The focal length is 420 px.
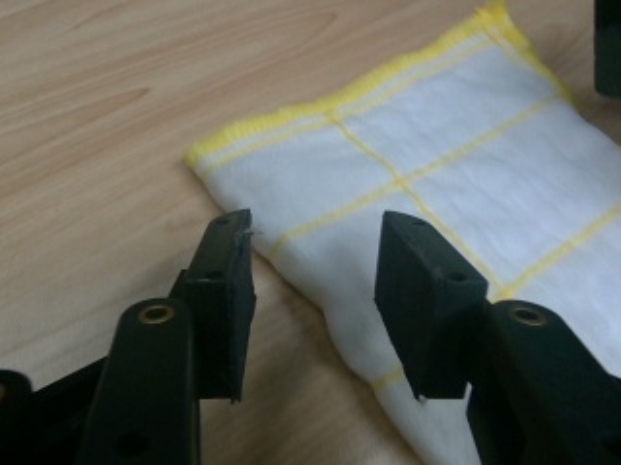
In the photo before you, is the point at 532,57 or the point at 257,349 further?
the point at 532,57

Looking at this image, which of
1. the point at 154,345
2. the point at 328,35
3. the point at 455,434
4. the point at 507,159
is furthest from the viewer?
the point at 328,35

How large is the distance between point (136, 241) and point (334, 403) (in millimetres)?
74

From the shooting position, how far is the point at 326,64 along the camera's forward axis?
0.18 meters

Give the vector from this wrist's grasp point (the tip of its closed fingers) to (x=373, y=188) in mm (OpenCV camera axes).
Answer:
(20, -22, 27)

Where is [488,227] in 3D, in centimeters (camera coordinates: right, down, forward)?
(5.9, -0.2, 14.5)

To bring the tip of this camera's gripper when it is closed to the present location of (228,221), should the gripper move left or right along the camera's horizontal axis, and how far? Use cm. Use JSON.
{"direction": "left", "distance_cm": 1.9}

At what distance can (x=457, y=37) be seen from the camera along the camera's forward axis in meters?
0.19

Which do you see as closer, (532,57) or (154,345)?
(154,345)

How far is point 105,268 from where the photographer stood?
0.388 feet

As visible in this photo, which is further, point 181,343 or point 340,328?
point 340,328

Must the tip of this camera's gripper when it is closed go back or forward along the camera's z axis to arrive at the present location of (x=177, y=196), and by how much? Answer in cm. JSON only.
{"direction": "forward", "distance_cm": 2.1}

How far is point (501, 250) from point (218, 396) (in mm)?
104

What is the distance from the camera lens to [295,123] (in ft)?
0.49

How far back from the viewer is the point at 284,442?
10.5cm

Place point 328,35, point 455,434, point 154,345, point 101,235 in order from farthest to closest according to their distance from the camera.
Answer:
point 328,35
point 101,235
point 455,434
point 154,345

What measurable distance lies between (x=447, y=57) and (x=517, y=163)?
0.06m

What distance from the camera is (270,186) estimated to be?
0.13m

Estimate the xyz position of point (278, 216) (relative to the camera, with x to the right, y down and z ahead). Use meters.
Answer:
(-0.010, -0.005, 0.126)

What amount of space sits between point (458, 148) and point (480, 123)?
0.02 meters

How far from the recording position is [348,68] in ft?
0.60

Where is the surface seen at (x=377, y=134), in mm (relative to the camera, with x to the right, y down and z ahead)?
(24, -36, 156)

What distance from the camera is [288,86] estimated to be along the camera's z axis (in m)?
0.17

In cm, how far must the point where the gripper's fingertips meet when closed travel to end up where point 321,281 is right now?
1.1

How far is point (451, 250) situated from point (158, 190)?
0.310 ft

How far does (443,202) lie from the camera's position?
0.14 m

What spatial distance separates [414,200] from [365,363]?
0.06 metres
